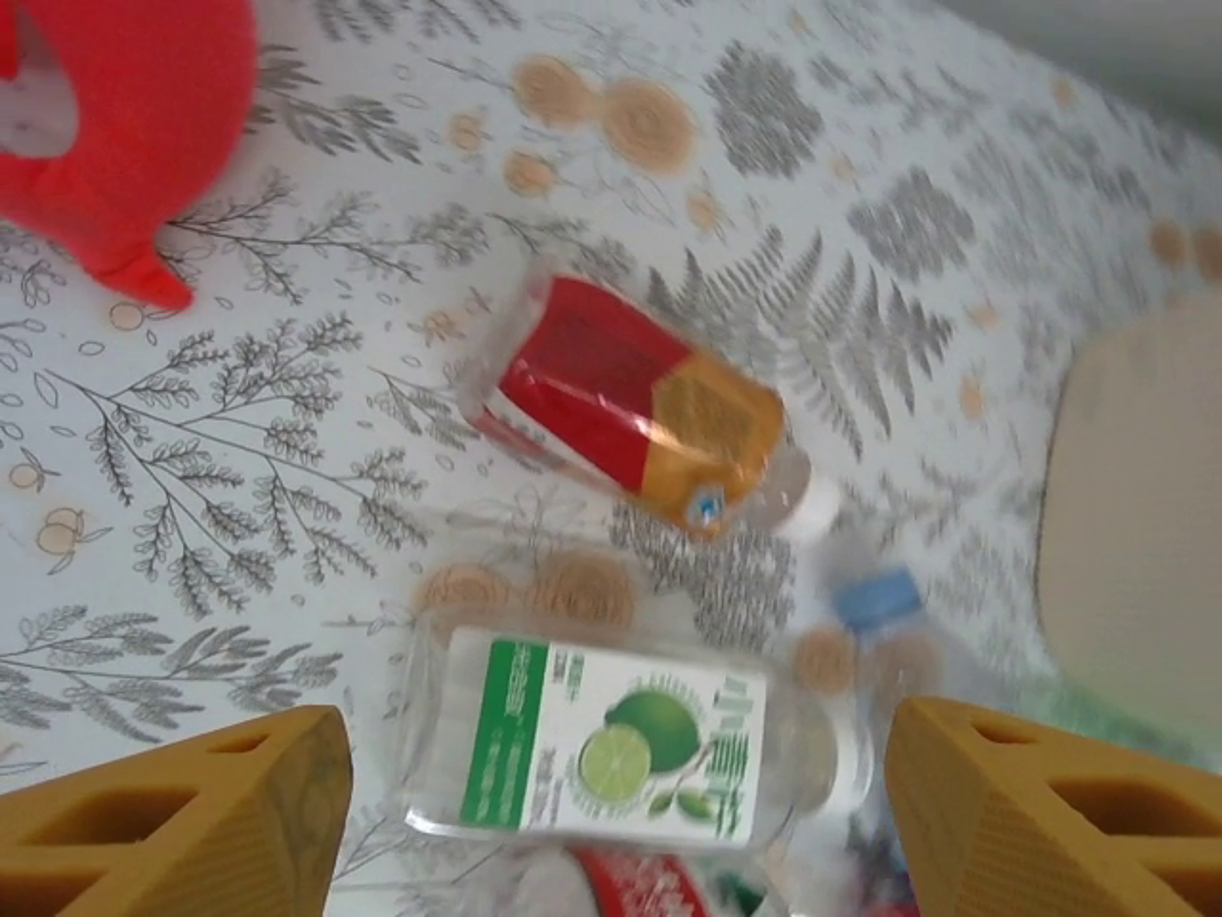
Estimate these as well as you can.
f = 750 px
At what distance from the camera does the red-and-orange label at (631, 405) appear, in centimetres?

approx. 22.3 cm

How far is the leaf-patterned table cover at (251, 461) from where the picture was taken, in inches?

approx. 9.4 in

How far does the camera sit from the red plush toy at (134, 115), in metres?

approx. 0.209 m

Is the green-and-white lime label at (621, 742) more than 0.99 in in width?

yes

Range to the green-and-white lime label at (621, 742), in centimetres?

approx. 22.6 cm

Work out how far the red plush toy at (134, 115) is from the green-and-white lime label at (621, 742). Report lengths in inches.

approx. 9.0 in

